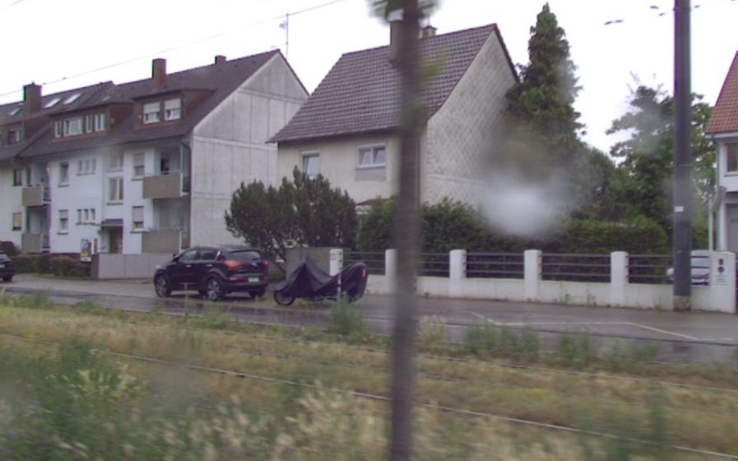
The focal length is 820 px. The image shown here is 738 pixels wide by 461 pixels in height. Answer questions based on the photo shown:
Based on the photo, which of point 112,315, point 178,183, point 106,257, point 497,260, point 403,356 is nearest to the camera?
point 403,356

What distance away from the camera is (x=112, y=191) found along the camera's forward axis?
4646 cm

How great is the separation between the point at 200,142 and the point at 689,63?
89.3ft

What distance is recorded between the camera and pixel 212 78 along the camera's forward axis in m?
47.0

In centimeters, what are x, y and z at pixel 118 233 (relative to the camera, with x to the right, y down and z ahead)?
(-1383, 17, 4562)

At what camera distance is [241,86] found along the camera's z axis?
141ft

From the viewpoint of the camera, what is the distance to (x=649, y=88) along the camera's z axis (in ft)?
68.6

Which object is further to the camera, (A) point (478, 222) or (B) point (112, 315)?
(A) point (478, 222)

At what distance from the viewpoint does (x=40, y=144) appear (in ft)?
172

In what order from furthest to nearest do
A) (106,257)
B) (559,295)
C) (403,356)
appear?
(106,257) > (559,295) > (403,356)

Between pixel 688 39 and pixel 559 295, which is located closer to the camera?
pixel 688 39

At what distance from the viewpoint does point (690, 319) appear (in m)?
17.7

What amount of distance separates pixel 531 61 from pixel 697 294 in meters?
16.6

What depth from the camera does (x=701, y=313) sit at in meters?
18.9

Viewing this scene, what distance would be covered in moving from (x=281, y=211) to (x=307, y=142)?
767 centimetres

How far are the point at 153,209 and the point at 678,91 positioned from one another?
30365 millimetres

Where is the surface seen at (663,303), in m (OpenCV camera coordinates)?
(7.11, 1.71, 19.64)

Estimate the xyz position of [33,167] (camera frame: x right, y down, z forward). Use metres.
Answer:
(-20.89, -3.82, 51.65)

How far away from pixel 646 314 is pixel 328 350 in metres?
10.2

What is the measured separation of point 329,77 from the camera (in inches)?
1549

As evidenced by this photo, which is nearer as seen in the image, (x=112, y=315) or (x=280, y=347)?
(x=280, y=347)

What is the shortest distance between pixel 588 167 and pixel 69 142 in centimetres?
3120

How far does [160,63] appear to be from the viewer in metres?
49.6
